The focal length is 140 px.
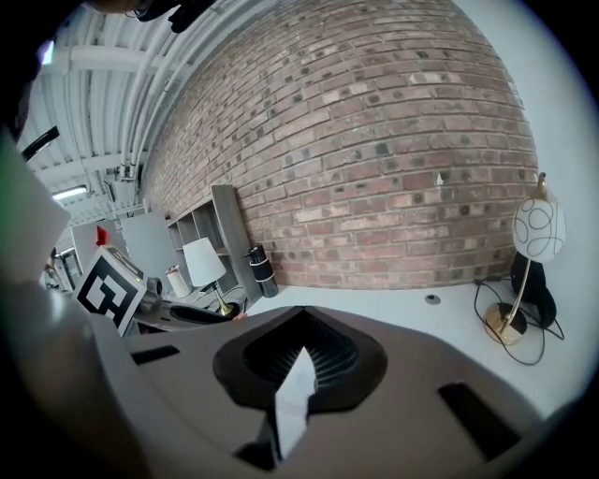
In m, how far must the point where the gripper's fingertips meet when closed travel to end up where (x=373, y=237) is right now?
0.447

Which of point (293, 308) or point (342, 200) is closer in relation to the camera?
point (293, 308)

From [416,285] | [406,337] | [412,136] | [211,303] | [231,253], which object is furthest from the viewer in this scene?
[211,303]

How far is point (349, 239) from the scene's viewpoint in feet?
1.675

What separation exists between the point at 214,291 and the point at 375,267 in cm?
69.7

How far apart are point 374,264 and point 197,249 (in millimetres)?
691

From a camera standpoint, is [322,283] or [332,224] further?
[322,283]

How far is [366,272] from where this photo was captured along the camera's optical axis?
20.44 inches

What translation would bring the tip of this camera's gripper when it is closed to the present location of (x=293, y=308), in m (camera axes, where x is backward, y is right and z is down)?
(0.005, 0.000, 0.001)

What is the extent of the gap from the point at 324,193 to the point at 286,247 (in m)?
0.297

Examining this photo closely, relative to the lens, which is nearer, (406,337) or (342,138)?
(406,337)

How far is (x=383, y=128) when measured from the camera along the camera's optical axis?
347 mm

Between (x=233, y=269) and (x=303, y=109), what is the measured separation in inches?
36.44

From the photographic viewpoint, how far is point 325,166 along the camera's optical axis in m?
0.465

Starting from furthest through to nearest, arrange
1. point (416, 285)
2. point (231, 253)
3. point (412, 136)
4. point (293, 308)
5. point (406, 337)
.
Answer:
point (231, 253) > point (416, 285) > point (412, 136) > point (293, 308) > point (406, 337)

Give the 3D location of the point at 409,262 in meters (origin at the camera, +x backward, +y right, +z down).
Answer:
(-0.436, 0.381, 0.091)

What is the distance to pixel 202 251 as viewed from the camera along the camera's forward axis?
1.648 ft

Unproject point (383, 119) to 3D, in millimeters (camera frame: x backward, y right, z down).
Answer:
(-336, 253, -373)

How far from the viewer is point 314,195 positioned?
518mm

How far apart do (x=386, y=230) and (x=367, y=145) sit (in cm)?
28.9

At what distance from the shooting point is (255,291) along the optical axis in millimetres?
705

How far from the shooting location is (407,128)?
31.4 cm

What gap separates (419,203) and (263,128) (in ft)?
2.182

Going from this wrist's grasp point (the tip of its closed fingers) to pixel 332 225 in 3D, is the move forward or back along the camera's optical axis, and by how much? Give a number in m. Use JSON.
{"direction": "forward", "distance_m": 0.417}

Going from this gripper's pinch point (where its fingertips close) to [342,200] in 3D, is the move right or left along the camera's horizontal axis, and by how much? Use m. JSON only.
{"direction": "right", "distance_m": 0.144}

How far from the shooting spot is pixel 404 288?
465 mm

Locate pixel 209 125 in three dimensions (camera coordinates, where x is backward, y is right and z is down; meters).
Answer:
(-0.633, -0.568, -0.674)
